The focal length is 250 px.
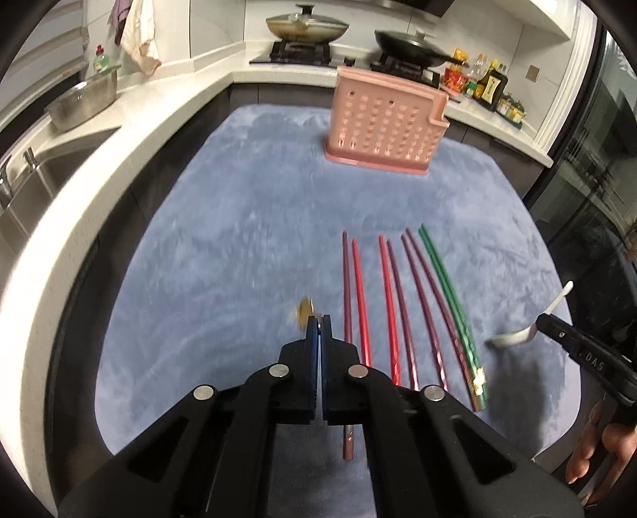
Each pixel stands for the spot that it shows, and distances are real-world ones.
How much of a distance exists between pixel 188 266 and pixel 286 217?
0.129 metres

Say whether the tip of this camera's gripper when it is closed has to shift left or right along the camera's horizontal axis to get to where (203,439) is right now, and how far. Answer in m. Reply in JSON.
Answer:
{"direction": "left", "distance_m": 0.032}

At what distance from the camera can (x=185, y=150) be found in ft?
1.417

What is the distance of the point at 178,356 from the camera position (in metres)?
0.186

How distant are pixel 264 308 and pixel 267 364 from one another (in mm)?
54

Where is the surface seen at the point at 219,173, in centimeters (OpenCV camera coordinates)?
(-14.6, -12.5, 32.6)

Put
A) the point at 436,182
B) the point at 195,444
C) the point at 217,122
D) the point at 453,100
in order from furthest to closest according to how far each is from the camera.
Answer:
1. the point at 453,100
2. the point at 217,122
3. the point at 436,182
4. the point at 195,444

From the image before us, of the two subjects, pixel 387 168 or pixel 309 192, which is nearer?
pixel 309 192

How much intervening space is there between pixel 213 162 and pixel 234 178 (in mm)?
60

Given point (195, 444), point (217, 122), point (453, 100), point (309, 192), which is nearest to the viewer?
point (195, 444)

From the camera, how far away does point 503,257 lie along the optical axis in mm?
307

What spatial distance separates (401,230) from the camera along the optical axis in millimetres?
303

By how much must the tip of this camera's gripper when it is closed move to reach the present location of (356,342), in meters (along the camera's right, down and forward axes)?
(0.035, 0.043, 0.088)

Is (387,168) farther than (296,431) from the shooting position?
Yes

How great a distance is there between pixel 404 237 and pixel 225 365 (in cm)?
24.9

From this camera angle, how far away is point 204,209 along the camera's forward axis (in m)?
0.285

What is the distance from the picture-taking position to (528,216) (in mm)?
395

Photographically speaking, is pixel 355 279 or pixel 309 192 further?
pixel 309 192

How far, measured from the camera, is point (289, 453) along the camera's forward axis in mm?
154

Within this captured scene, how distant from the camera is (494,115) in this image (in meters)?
0.772

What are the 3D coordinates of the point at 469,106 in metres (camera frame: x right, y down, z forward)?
(0.588, -0.594, 0.688)

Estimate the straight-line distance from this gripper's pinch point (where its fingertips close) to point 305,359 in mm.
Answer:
41

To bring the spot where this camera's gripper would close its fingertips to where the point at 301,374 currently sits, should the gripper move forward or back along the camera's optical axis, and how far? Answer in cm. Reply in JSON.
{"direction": "back", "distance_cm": 4.9}

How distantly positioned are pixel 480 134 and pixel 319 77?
1.965 ft

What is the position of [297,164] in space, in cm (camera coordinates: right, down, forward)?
(-3.4, -14.4, 35.5)

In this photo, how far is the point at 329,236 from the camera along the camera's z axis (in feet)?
0.928

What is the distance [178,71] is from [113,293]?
685mm
